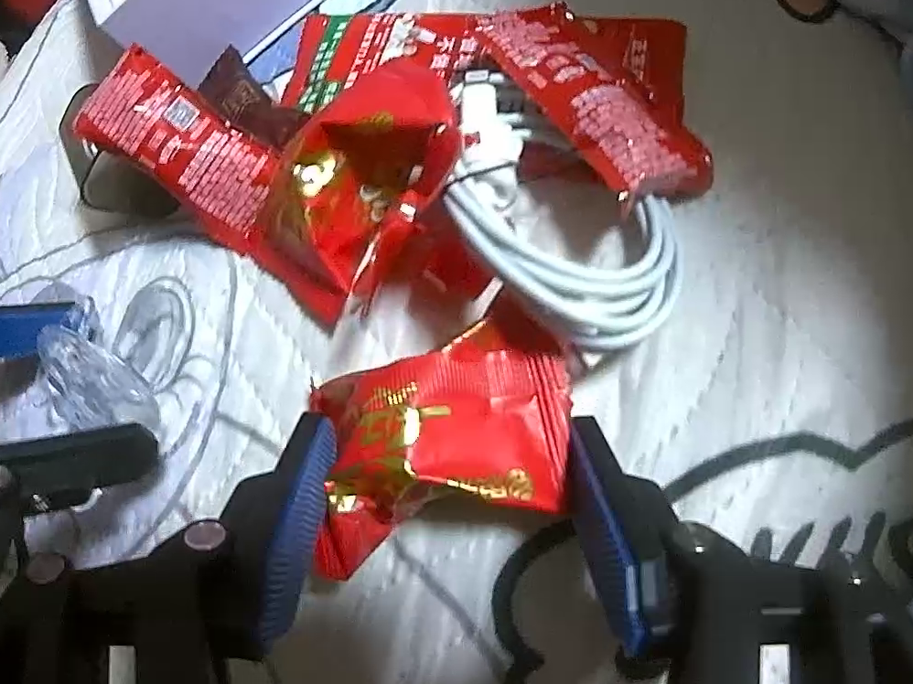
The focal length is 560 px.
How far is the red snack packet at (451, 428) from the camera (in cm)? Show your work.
Physical size ≈ 5.0 cm
Endpoints: (335, 464), (568, 393)
Size in the image = √((568 − 335)² + (464 − 393)²) = 244 px
Depth = focal length × physical size ÷ size in the image = 560 × 5.0 ÷ 244 = 11.5 cm
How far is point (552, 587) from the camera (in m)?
0.11
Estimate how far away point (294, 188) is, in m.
0.14
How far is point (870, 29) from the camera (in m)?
0.14
